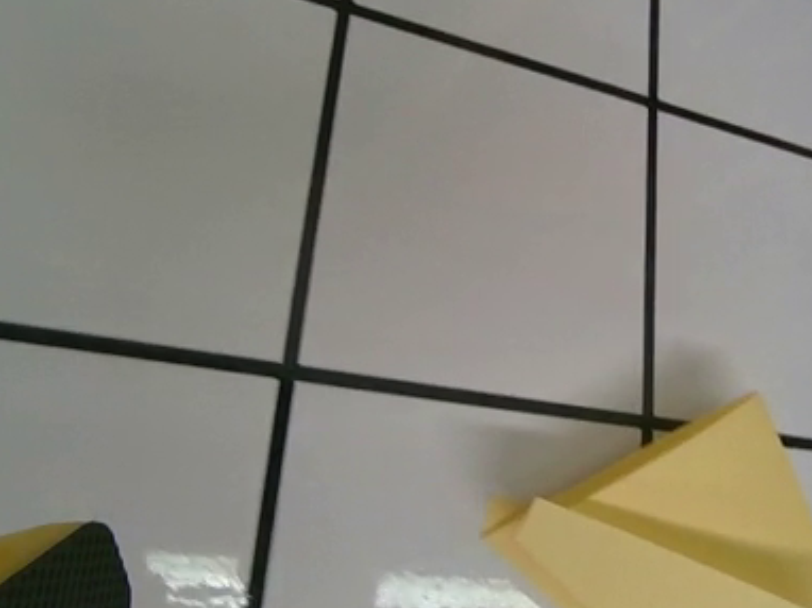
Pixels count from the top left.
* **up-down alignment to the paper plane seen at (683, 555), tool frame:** 8.0 centimetres down
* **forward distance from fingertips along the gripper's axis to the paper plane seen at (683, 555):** 7.9 centimetres
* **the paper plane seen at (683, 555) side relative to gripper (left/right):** Right
